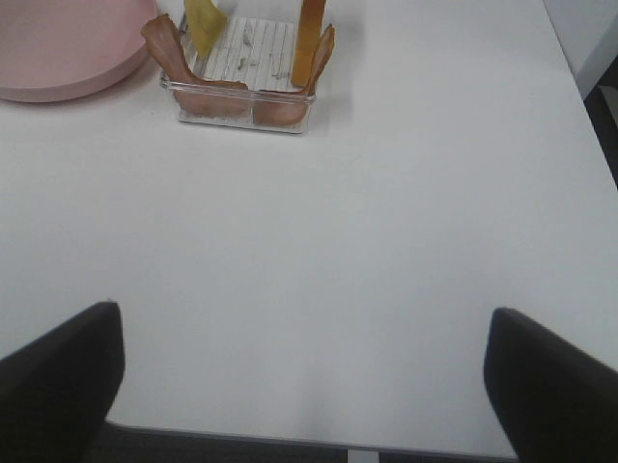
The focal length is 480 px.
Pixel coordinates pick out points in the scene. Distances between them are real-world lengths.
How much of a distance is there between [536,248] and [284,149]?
22.6 cm

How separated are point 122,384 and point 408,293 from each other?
8.09 inches

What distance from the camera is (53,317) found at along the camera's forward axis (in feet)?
1.078

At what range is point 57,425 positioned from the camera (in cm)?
9.0

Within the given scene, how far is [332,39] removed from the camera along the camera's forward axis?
0.401 meters

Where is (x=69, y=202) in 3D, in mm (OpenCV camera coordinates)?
(-189, -9, 382)

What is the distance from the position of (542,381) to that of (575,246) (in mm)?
346

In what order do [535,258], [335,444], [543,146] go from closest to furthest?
[335,444]
[535,258]
[543,146]

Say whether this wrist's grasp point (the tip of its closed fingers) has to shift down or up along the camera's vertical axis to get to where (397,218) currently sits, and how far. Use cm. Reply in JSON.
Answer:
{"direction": "up", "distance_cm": 2.7}

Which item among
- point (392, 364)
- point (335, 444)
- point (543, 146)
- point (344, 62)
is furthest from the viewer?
point (344, 62)

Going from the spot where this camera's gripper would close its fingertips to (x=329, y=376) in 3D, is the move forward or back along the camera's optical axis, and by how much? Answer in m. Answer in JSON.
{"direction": "forward", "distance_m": 0.200}

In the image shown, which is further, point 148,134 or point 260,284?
point 148,134

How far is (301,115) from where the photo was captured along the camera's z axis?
16.94 inches

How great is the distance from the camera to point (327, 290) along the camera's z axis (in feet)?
1.170

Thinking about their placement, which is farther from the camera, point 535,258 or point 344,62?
point 344,62

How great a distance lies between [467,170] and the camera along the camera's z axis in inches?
17.15

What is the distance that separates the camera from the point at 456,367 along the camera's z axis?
1.087 ft

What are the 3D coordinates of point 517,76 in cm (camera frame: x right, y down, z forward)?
(22.0, -14.5, 51.6)

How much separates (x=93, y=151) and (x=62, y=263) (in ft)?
0.354

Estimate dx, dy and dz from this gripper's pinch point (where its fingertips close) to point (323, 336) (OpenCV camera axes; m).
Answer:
(0.010, 0.054, 0.216)

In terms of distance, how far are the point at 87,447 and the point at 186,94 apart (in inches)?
13.94

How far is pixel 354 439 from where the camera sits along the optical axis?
0.985 ft

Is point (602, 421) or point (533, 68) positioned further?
point (533, 68)

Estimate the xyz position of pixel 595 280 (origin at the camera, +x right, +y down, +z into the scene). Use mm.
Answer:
(224, 52, 381)

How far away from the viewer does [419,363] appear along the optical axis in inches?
13.03

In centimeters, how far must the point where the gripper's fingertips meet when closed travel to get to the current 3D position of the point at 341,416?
21.2

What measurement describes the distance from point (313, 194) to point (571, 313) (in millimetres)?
216
